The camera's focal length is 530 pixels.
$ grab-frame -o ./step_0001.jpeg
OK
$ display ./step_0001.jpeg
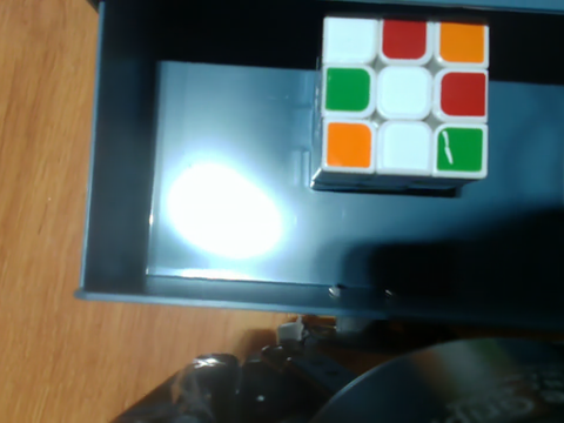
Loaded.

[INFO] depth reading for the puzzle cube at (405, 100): 19.2 cm
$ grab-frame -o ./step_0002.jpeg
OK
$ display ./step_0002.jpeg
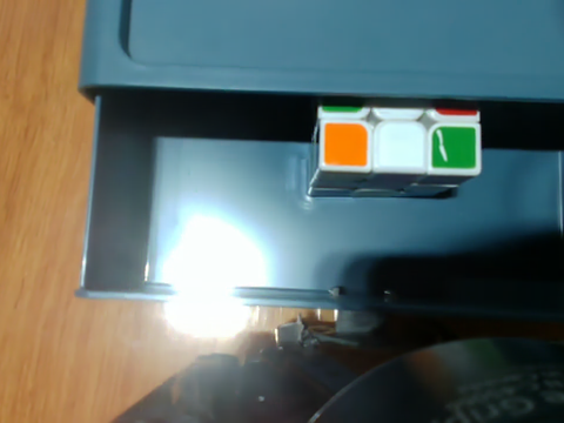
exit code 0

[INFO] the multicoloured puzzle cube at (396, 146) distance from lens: 18.9 cm
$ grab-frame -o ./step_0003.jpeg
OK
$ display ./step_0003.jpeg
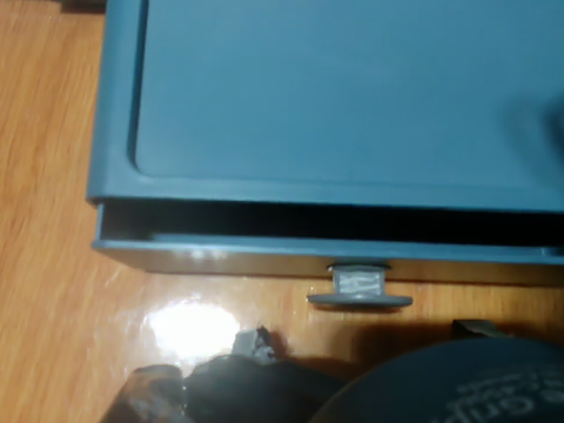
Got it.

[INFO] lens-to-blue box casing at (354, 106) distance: 19.8 cm
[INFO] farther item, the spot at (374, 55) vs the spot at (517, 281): The spot at (517, 281)
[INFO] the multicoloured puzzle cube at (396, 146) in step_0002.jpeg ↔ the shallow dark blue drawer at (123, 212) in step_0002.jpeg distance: 10.8 cm
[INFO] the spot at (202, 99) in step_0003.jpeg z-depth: 19.5 cm
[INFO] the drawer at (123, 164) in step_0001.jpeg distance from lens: 20.9 cm
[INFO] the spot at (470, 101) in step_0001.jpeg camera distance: 19.2 cm
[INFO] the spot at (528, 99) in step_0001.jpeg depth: 24.4 cm
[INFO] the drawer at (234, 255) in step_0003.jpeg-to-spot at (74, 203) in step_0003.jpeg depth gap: 6.2 cm
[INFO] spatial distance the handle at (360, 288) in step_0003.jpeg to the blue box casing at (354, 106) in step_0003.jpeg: 7.3 cm
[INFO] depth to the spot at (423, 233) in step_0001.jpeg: 24.0 cm
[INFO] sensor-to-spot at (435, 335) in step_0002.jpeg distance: 22.7 cm
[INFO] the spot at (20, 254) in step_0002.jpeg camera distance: 24.3 cm
